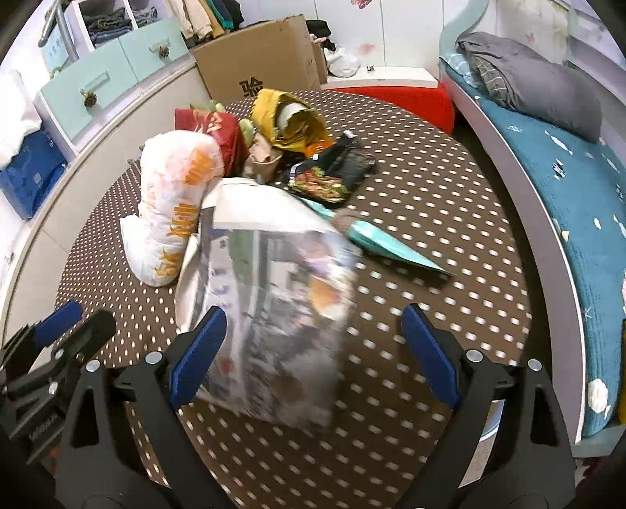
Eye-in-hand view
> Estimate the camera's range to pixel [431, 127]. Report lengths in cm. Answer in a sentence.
Pixel [431, 127] lies at roughly 22.0 cm from the camera.
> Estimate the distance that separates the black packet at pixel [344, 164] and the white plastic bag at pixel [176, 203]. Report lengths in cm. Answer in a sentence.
Taking depth into account, the black packet at pixel [344, 164] and the white plastic bag at pixel [176, 203] are 12.6 cm apart.
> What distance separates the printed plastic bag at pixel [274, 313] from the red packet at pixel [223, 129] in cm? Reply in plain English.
Straight-line distance, the printed plastic bag at pixel [274, 313] to the red packet at pixel [223, 129]: 13.7 cm.
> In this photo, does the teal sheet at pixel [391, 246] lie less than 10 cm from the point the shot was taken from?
Nope.
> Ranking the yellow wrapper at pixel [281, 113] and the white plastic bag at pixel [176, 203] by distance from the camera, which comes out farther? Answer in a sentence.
Of the pair the yellow wrapper at pixel [281, 113] and the white plastic bag at pixel [176, 203], the one farther out is the yellow wrapper.
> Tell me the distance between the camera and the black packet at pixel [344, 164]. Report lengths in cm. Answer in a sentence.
In camera coordinates, the black packet at pixel [344, 164] has a depth of 18.3 cm.
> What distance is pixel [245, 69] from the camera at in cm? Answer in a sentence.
The camera's distance to pixel [245, 69] comes out to 77.7 cm.
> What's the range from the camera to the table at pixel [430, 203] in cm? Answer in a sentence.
From the viewpoint of this photo, the table at pixel [430, 203] is 16.5 cm away.
